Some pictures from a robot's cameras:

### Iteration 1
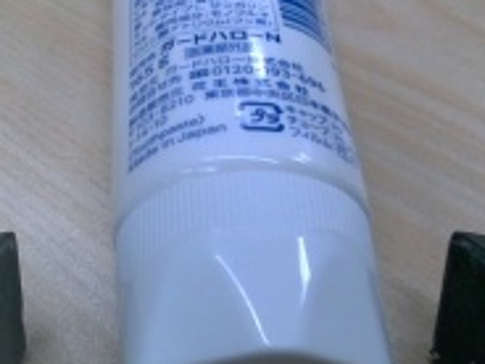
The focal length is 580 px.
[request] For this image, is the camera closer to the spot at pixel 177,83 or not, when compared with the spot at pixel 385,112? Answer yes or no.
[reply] Yes.
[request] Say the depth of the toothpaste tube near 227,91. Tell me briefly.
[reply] The depth is 8.7 centimetres.

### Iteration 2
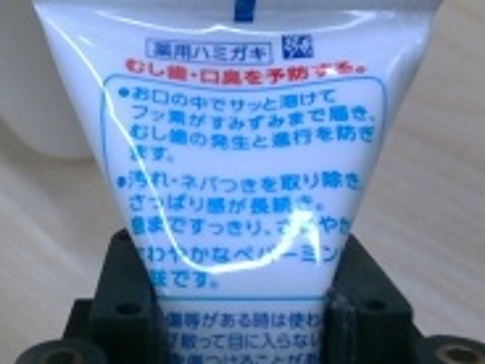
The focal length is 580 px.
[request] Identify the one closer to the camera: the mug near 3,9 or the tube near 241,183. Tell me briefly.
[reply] The nearer one is the tube.
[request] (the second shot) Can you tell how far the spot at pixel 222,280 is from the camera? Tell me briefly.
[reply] Around 8.1 centimetres.
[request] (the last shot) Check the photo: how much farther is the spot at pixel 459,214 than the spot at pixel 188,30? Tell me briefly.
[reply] Looks like 12.5 centimetres.
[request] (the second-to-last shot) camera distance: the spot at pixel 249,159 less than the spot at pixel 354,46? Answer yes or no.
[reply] Yes.
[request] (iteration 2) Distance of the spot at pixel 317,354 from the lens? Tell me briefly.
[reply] About 8.4 centimetres.
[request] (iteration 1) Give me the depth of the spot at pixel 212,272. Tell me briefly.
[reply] It's 6.9 centimetres away.
